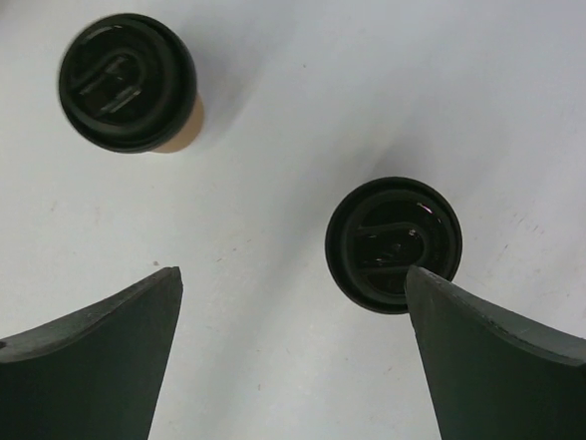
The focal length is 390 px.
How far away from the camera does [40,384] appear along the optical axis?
68mm

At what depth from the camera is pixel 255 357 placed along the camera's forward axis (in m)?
0.34

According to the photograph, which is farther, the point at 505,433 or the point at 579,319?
the point at 579,319

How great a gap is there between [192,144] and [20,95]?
0.16 metres

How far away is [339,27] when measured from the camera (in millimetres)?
341

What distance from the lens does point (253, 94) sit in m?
0.34

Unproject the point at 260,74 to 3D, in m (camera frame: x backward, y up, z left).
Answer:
(-0.342, 0.127, 0.028)

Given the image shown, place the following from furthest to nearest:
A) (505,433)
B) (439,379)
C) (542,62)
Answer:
(542,62) → (439,379) → (505,433)

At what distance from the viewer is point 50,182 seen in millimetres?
345

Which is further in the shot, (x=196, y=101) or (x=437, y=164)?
(x=437, y=164)

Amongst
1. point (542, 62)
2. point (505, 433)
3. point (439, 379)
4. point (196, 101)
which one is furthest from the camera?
point (542, 62)

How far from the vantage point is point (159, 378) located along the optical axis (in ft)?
0.42

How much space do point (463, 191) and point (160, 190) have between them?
0.27m

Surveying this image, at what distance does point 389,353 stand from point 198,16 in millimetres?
341

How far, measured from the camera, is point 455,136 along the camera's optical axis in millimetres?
341

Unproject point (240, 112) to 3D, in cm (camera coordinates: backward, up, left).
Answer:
(-34.3, 9.4, 4.6)

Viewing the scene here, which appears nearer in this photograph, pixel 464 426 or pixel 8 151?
pixel 464 426

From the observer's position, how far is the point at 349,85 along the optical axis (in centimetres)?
34.2

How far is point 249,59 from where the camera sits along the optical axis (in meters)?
0.34

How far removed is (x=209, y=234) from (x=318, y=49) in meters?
0.19

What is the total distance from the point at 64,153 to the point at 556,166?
43.5cm

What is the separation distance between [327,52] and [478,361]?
309 millimetres

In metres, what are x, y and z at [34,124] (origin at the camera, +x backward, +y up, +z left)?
(-0.345, 0.085, 0.229)
